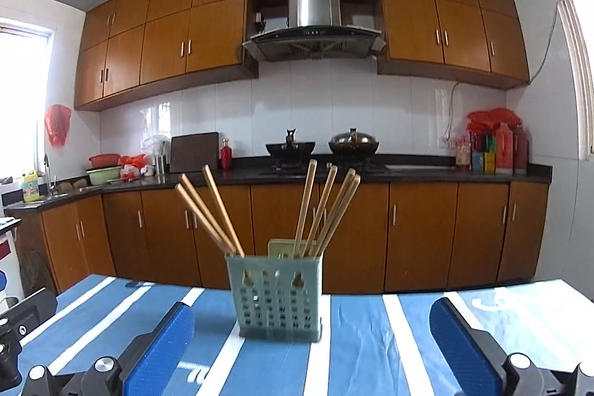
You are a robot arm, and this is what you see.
For a two-finger grasp, how wide is the perforated green holder at (x=276, y=290)?
[A] 13.0 centimeters
[B] 22.3 centimeters
A

what is distance between the perforated green holder at (x=276, y=290) and the chopstick seen end-on at (x=240, y=251)
[A] 7.5 centimeters
[B] 19.9 centimeters
[C] 12.2 centimeters
A

